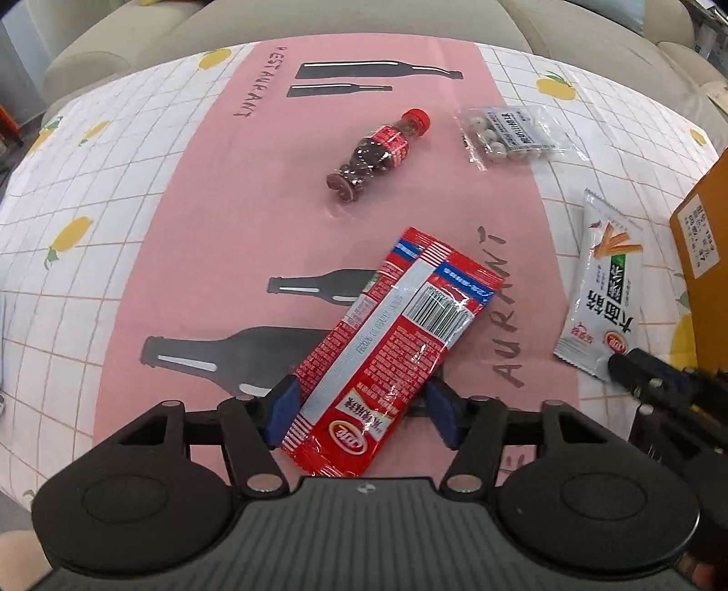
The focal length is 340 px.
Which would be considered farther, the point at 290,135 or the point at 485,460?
the point at 290,135

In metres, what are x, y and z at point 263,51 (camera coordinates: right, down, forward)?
(-0.131, -0.324, 0.330)

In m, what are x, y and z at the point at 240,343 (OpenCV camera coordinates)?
(-0.069, 0.022, 0.180)

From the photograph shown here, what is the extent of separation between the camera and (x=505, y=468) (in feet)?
0.49

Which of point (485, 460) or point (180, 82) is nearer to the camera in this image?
point (485, 460)

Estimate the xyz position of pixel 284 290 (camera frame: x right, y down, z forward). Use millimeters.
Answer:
(-47, -8, 193)

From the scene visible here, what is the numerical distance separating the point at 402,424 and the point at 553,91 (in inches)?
15.35

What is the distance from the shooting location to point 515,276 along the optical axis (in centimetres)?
19.4

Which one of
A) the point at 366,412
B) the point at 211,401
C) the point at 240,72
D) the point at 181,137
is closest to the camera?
the point at 366,412

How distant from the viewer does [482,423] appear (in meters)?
0.08

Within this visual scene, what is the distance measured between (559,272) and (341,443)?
0.17 meters

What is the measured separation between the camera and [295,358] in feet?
0.58

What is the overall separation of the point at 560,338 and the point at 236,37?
56.7cm

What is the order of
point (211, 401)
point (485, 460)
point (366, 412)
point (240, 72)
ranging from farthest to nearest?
point (240, 72)
point (211, 401)
point (366, 412)
point (485, 460)

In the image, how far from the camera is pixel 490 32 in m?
0.38

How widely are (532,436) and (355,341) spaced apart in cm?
9.1

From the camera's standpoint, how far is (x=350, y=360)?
15.3 centimetres

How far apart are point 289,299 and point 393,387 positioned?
8.2 cm

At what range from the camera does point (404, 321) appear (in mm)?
160

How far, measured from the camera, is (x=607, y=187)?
0.23 metres

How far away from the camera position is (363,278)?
0.20 m

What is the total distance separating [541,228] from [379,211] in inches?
4.47
